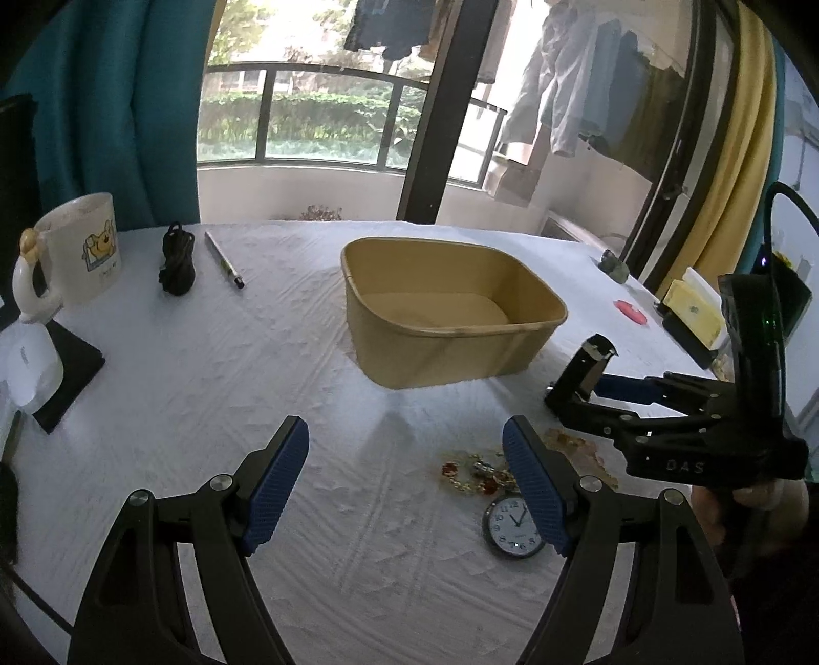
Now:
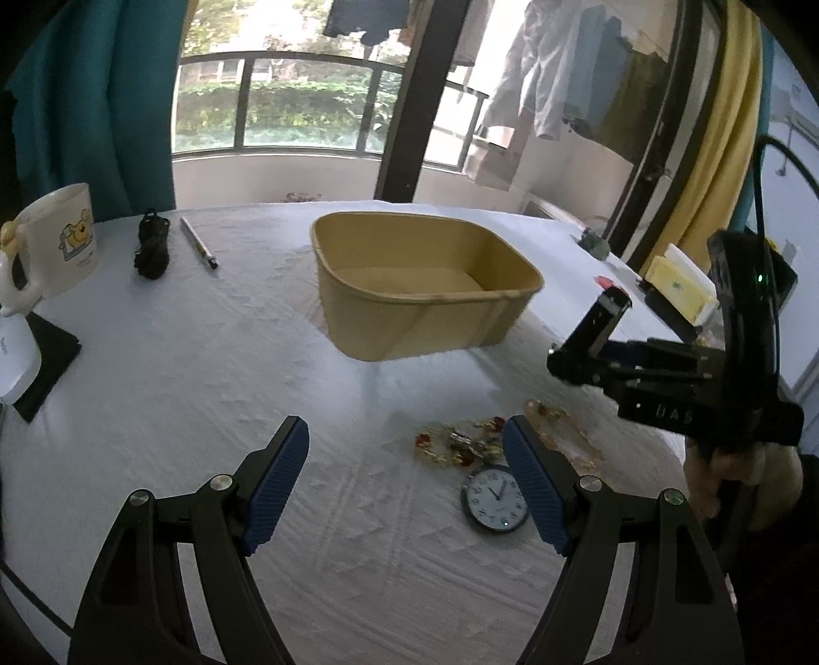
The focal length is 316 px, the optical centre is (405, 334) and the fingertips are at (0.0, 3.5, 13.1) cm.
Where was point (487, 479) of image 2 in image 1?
[508, 506]
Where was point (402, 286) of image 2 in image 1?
[429, 319]
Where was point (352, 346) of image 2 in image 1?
[380, 373]
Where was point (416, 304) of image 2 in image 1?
[442, 337]
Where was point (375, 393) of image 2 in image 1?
[402, 421]
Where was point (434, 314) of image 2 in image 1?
[459, 345]
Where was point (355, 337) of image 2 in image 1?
[382, 364]
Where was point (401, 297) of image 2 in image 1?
[428, 331]
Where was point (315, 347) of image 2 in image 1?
[342, 373]
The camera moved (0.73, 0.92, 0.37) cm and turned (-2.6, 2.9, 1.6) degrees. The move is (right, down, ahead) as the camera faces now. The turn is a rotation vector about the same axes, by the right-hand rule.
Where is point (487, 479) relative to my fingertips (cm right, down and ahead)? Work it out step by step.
Same point in image 1: (508, 506)
Lens distortion: too large to triangulate
Depth ≈ 14.7 cm
Right of the camera ≈ 4.2 cm
Down from the camera ≈ 7.4 cm
Offset = (right, down, depth) − fingertips = (4.2, 7.4, 14.7) − (0.0, 3.5, 13.1) = (4.2, 3.9, 1.6) cm
Between the fingers? no
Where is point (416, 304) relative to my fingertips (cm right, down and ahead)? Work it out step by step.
Same point in image 1: (442, 337)
Lens distortion: small
Without the rotation = (442, 337) rotated by (2.6, -2.9, -1.6) degrees = (426, 322)
Disparity in y = 322 − 304 = 18 px
Pixels from centre = 322 − 334 = -12 px
Depth = (focal length × move down − pixels from centre × move ahead) / disparity = (316 × 0.92 − (-12) × 0.37) / 18 = (290.72 − (-4.44)) / 18 = 295.16 / 18 = 16.4 cm
Right of the camera = (x − centre x) × depth / focal length = (416 − 405) × 16.4 / 316 = 0.6 cm
Down from the camera = (y − centre y) × depth / focal length = (304 − 334) × 16.4 / 316 = -1.6 cm
Offset = (right, down, depth) − fingertips = (0.6, -1.6, 16.4) − (0.0, 3.5, 13.1) = (0.6, -5.1, 3.3) cm
Between the fingers? no
